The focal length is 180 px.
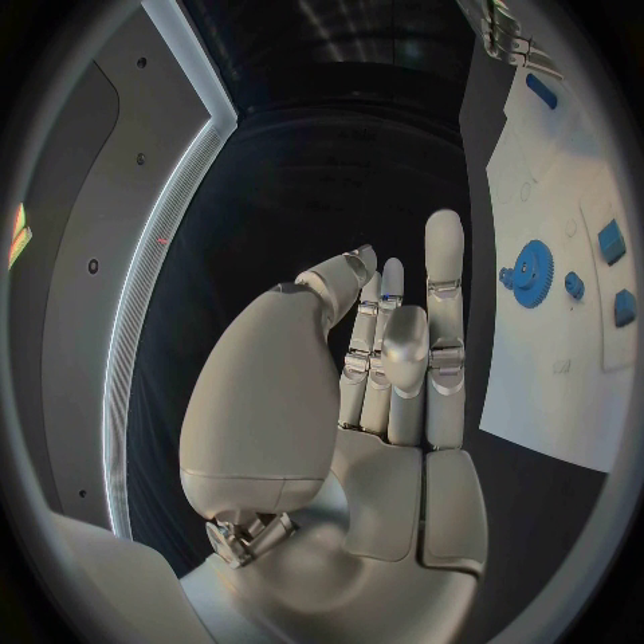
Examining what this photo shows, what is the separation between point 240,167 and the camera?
3.310 feet

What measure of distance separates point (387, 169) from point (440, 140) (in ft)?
1.18

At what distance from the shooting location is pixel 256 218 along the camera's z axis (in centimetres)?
82.2

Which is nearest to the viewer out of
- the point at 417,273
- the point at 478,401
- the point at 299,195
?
the point at 478,401

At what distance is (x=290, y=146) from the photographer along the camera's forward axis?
877mm

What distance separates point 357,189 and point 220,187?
1005 mm

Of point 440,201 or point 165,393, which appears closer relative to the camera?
point 440,201

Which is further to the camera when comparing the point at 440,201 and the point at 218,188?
the point at 218,188

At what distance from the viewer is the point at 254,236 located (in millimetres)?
799

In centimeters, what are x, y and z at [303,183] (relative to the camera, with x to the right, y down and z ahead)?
(-9.9, -53.4, 77.1)

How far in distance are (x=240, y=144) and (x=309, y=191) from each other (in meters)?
0.97

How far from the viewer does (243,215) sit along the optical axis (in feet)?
2.83

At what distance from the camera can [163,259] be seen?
3.700 ft

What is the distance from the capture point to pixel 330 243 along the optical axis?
662mm

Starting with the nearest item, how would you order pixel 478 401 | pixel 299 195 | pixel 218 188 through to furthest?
1. pixel 478 401
2. pixel 299 195
3. pixel 218 188

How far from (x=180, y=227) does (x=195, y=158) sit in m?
0.59

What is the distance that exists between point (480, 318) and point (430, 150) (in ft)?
2.52

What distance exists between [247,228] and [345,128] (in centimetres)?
69.2

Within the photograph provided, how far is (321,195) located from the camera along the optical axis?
0.72m

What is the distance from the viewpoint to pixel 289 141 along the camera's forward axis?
89.4cm

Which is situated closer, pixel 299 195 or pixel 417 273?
pixel 417 273

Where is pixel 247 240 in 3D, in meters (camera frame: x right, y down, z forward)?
(-0.374, -0.321, 0.809)

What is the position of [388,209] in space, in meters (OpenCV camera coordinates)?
(0.239, -0.343, 0.616)
